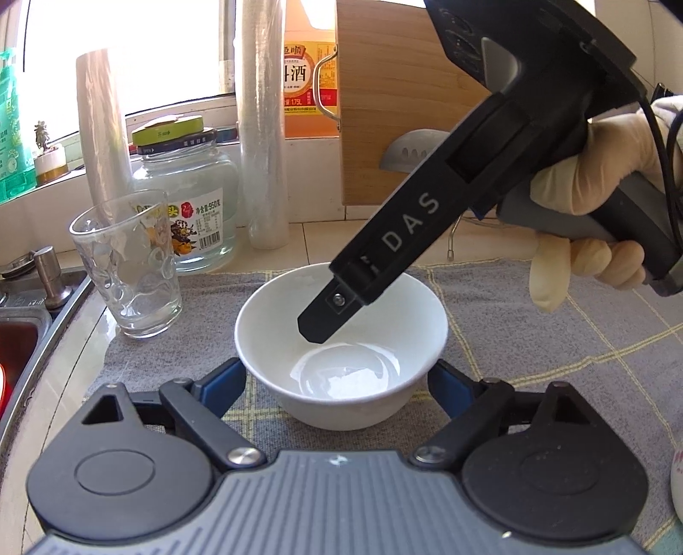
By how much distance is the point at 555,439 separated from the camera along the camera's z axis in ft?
0.181

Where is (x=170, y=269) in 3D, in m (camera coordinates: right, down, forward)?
(-0.129, -0.012, 0.220)

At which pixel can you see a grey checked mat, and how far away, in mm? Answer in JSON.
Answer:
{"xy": [534, 325], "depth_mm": 233}

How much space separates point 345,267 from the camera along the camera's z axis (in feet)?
0.336

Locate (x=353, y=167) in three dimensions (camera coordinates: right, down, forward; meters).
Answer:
(0.014, -0.113, 0.289)

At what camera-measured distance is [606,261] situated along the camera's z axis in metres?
0.102

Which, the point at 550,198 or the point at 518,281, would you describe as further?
the point at 518,281

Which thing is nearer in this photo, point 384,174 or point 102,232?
point 102,232

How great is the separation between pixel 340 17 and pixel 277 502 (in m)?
0.386

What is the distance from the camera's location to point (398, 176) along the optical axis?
0.974ft

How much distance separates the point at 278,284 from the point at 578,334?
25.5 cm

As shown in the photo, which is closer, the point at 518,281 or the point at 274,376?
the point at 274,376

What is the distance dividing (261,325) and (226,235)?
0.550ft

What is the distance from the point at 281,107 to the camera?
27.6cm

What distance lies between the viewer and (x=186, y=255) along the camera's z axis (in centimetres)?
28.1

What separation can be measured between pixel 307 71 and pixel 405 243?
12.57 inches

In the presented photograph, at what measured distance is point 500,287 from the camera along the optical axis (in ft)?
0.918

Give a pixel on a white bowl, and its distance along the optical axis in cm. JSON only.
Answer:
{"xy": [342, 350], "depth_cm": 18.9}

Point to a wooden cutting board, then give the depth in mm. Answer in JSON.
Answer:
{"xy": [406, 86], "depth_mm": 279}

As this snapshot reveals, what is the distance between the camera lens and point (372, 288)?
0.101 m
